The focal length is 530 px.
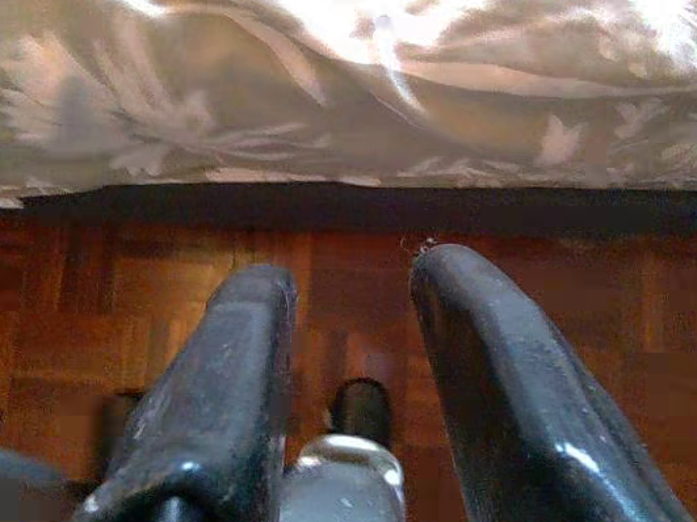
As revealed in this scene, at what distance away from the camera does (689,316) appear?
68.8cm

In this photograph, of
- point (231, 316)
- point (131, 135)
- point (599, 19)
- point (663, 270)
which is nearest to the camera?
point (231, 316)

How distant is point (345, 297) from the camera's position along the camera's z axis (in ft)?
2.291

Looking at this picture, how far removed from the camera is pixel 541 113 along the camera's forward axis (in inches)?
12.73

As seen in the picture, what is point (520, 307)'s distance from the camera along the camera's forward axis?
0.072m

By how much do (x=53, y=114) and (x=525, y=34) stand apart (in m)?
0.308

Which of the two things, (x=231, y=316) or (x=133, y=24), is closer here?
(x=231, y=316)

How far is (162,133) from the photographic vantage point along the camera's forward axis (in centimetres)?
37.8

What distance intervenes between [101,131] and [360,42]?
211 millimetres

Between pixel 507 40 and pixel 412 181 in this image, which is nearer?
pixel 507 40

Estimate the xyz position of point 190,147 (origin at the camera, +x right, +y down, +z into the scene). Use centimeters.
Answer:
(-12.0, -8.6, 39.5)

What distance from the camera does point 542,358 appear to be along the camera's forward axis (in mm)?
63

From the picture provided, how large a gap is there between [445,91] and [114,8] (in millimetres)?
188

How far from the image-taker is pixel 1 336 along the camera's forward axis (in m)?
0.746

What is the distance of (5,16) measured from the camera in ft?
0.940

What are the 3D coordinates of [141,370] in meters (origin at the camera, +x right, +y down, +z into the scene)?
(-0.286, 0.150, 0.723)

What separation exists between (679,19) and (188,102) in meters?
0.281

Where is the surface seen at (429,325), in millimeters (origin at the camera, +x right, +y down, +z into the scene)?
(15, 12, 97)

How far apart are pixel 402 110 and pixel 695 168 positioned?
244mm

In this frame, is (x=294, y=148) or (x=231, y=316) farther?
(x=294, y=148)

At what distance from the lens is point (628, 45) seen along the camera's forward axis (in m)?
0.273

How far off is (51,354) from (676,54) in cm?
78.9

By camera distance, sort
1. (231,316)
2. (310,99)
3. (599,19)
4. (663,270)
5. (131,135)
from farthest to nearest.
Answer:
(663,270), (131,135), (310,99), (599,19), (231,316)
